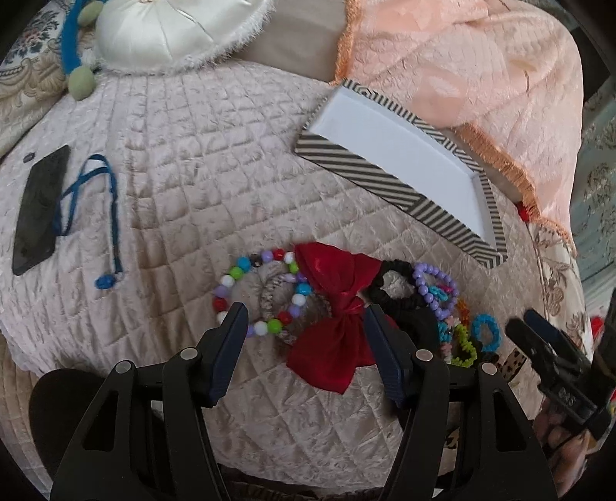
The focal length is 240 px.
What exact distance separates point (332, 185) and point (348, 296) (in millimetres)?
132

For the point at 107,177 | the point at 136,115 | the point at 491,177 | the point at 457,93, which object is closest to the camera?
the point at 107,177

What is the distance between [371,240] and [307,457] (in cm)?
20.4

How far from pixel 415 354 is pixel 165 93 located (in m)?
0.407

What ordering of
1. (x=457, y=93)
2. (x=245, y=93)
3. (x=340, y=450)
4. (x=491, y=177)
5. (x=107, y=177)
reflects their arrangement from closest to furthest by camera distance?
(x=340, y=450) < (x=107, y=177) < (x=245, y=93) < (x=457, y=93) < (x=491, y=177)

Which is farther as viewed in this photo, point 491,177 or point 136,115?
point 491,177

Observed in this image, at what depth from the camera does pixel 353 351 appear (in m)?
0.149

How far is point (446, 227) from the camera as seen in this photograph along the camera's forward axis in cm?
25.5

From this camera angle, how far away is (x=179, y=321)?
0.477 ft

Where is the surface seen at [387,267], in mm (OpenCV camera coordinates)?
(75, 13, 207)

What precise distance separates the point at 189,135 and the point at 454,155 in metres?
0.454

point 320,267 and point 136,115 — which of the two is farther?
point 136,115

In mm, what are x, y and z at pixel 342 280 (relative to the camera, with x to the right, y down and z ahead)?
(27, 20, 170)

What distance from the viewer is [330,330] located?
15.2 centimetres

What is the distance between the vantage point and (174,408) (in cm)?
4.8

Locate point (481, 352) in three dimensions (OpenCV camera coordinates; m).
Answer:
(0.184, 0.105, 0.182)

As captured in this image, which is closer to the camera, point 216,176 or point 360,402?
point 360,402

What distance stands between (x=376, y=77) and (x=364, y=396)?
19.90 inches

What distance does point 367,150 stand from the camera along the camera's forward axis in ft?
0.968

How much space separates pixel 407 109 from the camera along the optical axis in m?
0.380

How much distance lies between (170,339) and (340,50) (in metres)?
0.494

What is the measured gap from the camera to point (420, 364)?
0.068 meters

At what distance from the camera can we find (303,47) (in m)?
0.364
